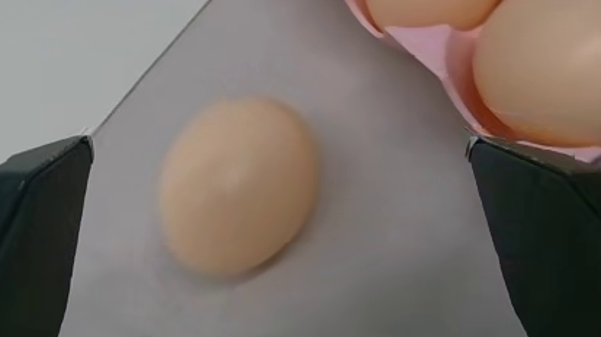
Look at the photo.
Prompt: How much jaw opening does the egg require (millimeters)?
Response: 40 millimeters

